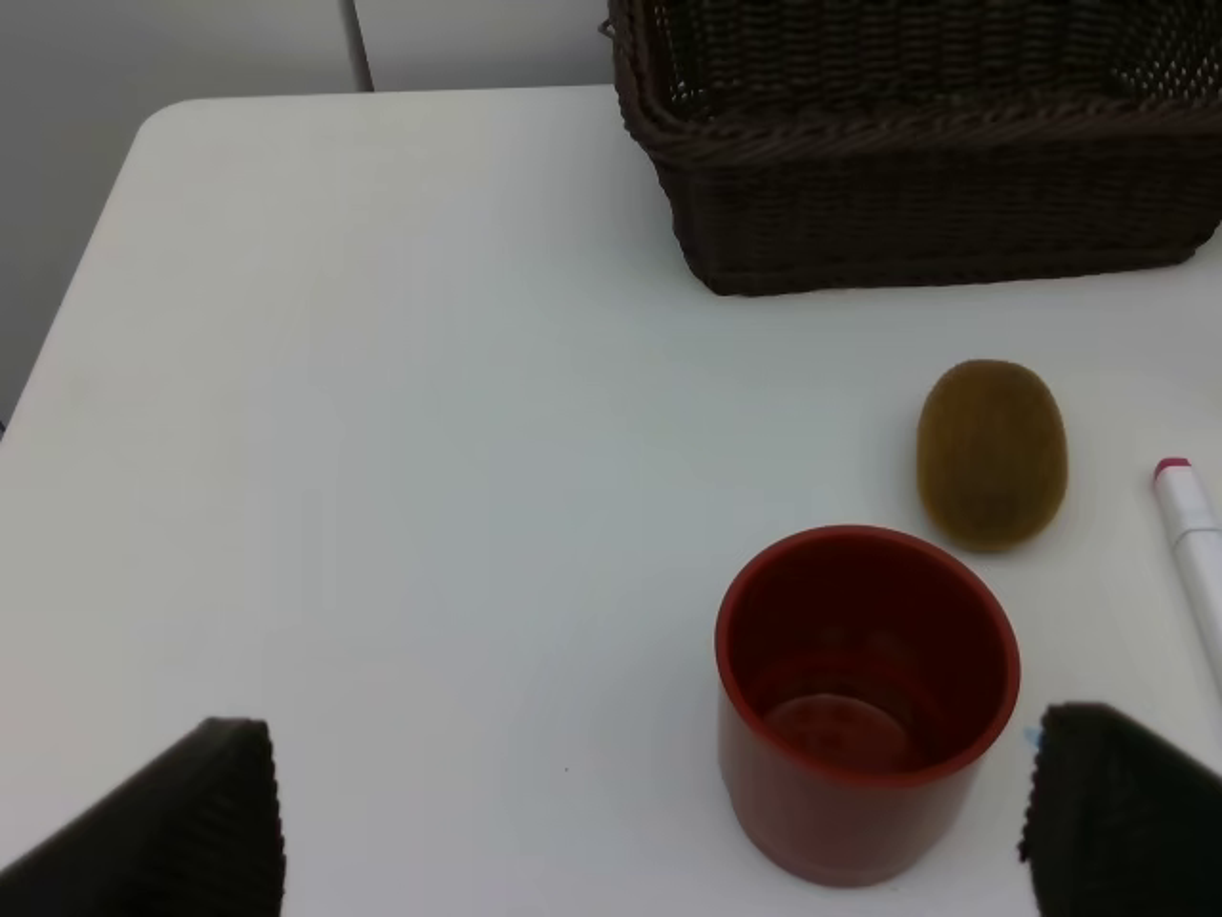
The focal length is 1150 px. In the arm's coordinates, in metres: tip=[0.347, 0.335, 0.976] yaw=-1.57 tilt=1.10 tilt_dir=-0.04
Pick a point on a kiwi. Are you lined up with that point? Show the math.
Kiwi: at (990, 451)
Going straight down, the gripper lands: below the picture
Offset right in the picture ≈ 0.153 m
Offset up in the picture ≈ 0.228 m
Picture right, in the arm's axes = (cos(yaw), sin(yaw)) = (cos(-1.57), sin(-1.57)) = (0.001, -1.000)
Picture up, in the arm's axes = (-sin(yaw), cos(yaw)) = (1.000, 0.001)
Move = offset right × picture right + offset up × picture up = 0.153 × (0.001, -1.000) + 0.228 × (1.000, 0.001) = (0.228, -0.153) m
Target = tip + move = (0.347, 0.335) + (0.228, -0.153) = (0.575, 0.182) m
Length of the move = √(0.228² + (-0.153)²) = 0.275 m
Lined up (within 0.02 m)? 0.275 ≥ 0.02, so no
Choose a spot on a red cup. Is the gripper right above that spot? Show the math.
Red cup: at (869, 705)
Going straight down, the gripper lands: below the picture
Offset right in the picture ≈ 0.100 m
Offset up in the picture ≈ 0.135 m
Picture right, in the arm's axes = (cos(yaw), sin(yaw)) = (cos(-1.57), sin(-1.57)) = (0.001, -1.000)
Picture up, in the arm's axes = (-sin(yaw), cos(yaw)) = (1.000, 0.001)
Move = offset right × picture right + offset up × picture up = 0.100 × (0.001, -1.000) + 0.135 × (1.000, 0.001) = (0.135, -0.100) m
Target = tip + move = (0.347, 0.335) + (0.135, -0.100) = (0.482, 0.235) m
Length of the move = √(0.135² + (-0.100)²) = 0.168 m
Lined up (within 0.02 m)? 0.168 ≥ 0.02, so no
